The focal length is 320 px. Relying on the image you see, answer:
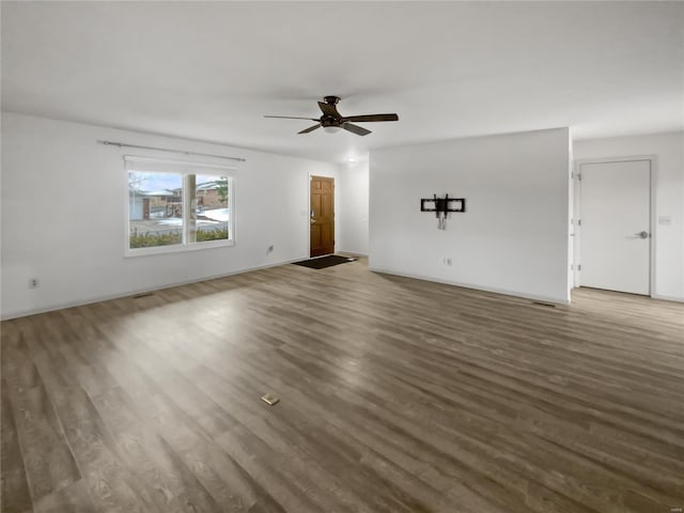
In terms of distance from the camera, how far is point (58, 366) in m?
2.85

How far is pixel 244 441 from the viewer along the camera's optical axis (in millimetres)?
1927

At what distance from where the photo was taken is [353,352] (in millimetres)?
3135

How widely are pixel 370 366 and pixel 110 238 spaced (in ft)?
14.5

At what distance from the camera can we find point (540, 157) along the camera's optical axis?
4766 millimetres

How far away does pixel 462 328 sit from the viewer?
12.3ft

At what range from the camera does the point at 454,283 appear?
5812mm

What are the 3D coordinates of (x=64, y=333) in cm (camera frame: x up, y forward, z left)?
(-87, 355, 310)

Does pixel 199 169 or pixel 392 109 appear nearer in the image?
pixel 392 109

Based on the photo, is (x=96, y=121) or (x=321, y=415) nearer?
(x=321, y=415)

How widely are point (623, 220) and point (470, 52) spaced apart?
183 inches

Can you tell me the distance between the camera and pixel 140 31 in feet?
6.93

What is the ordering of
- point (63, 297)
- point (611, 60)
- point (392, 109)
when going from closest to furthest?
point (611, 60) < point (392, 109) < point (63, 297)

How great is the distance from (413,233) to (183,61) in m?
4.73

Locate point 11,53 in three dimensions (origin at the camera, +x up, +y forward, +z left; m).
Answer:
(1.53, 2.40, 2.50)

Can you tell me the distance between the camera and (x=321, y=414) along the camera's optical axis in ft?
7.23

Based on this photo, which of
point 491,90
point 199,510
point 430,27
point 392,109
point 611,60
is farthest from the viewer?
point 392,109

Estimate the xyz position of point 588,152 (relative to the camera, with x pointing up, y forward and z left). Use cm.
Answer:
(176, 536, -416)

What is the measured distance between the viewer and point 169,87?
3.09m

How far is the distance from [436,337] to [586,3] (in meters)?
2.90

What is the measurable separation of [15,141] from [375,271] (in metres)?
5.84

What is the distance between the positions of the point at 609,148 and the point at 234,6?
6008 mm
